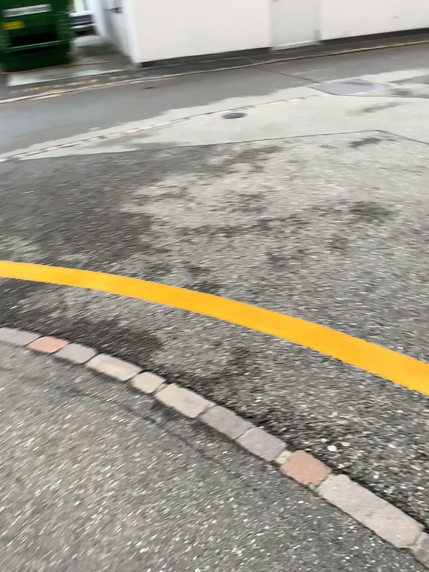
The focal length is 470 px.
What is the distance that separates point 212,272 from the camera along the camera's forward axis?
2.58 m

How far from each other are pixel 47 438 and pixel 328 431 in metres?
0.97

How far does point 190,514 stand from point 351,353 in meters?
0.91

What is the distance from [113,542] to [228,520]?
0.32m

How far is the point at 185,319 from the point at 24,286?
1.03 meters

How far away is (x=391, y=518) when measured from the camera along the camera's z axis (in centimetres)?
130

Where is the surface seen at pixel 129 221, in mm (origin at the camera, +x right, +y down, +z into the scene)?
(-591, -413, 3326)

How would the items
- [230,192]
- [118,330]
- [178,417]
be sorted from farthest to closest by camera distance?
[230,192] → [118,330] → [178,417]

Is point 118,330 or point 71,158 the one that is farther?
point 71,158

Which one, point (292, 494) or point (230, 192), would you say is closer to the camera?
point (292, 494)

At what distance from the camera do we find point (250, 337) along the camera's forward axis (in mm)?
2068

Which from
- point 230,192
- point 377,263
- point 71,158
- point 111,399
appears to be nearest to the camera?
point 111,399

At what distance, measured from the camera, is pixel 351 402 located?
169cm

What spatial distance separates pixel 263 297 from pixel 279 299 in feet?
0.26

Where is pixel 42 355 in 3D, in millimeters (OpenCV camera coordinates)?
(-747, 329, 2062)

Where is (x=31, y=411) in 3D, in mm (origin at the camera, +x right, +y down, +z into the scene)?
(-683, 492, 1769)

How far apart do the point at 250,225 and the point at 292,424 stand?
166 centimetres

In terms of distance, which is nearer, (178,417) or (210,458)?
(210,458)

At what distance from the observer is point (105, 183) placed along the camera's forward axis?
411 centimetres

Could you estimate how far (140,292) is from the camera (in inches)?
97.0

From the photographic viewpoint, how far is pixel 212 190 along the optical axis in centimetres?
368

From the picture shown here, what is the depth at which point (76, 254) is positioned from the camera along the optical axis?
116 inches

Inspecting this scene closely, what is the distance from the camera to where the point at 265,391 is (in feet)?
5.82
